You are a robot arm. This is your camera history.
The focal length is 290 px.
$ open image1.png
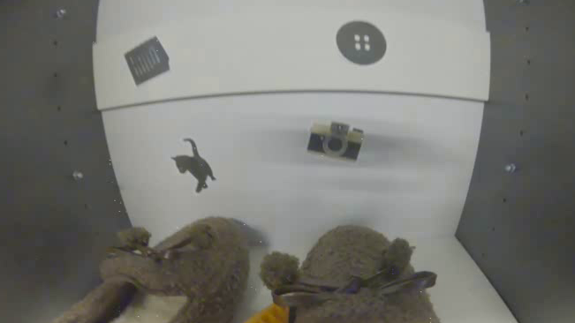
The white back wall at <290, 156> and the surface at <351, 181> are 6.0cm apart.
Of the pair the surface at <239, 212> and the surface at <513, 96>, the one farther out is the surface at <239, 212>.
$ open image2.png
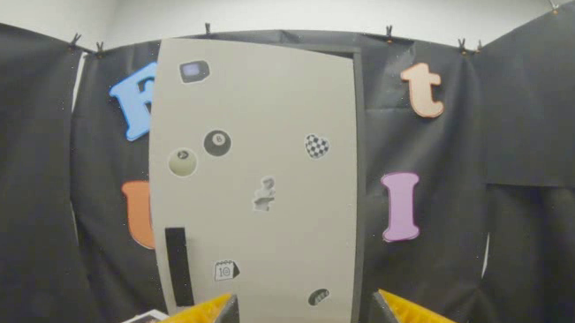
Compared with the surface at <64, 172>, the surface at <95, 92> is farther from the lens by 15.3cm.
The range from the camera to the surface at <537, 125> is 78.1cm.
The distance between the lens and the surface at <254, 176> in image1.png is 25.5cm.
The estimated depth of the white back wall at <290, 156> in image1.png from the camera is 24.6cm.
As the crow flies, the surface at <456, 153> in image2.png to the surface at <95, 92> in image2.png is 168.3cm.
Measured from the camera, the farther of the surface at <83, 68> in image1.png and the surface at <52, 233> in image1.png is the surface at <83, 68> in image1.png.
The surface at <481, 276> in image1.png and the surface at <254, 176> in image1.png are 23.7cm apart.
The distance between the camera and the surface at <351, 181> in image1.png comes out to 25.1cm.
